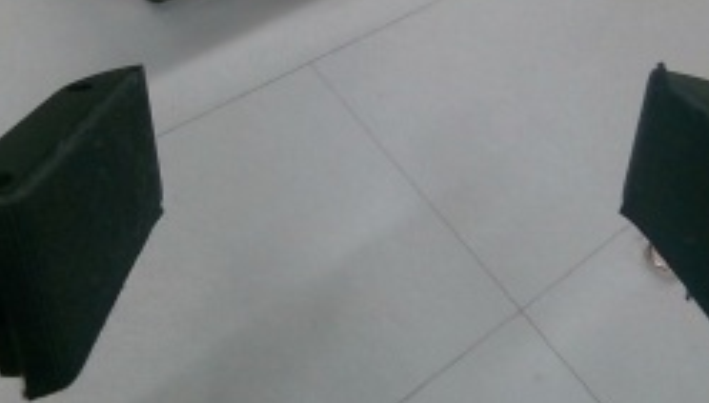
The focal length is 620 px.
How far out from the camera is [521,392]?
0.472ft

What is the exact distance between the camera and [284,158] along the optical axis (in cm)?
16.8

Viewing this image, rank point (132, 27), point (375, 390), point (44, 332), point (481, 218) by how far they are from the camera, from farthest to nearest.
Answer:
point (132, 27) → point (481, 218) → point (375, 390) → point (44, 332)

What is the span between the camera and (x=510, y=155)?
0.572 feet

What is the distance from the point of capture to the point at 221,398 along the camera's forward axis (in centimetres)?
13.8

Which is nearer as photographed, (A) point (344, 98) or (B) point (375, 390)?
(B) point (375, 390)

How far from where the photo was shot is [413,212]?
0.536ft

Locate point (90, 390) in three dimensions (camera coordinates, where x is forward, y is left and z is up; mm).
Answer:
(136, 57, -41)

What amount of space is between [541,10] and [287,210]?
112 millimetres

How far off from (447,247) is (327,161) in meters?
0.039

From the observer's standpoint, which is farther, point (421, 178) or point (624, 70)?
point (624, 70)

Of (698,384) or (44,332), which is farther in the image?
(698,384)

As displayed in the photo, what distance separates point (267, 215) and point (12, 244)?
3.61 inches

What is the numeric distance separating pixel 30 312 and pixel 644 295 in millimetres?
139

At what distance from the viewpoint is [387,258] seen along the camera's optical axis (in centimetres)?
15.7

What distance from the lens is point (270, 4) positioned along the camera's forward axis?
194mm

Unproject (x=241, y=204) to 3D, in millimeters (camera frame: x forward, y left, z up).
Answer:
(160, 29, -1)

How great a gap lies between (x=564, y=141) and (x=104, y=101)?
5.23 inches

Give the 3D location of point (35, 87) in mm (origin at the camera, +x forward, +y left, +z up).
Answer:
(171, 89, 32)

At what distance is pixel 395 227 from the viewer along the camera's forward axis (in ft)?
0.527

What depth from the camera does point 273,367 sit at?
0.142 metres

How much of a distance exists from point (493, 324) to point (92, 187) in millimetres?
102

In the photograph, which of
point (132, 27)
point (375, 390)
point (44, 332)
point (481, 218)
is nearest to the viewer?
point (44, 332)
